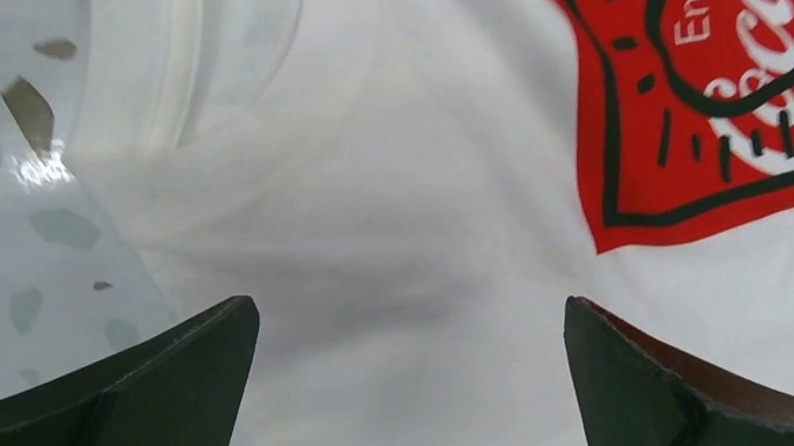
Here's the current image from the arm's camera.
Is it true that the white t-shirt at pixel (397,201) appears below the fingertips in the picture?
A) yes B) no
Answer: B) no
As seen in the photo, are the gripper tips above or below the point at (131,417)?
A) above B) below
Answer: A) above
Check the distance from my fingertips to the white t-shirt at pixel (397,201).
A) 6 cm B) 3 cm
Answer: A) 6 cm
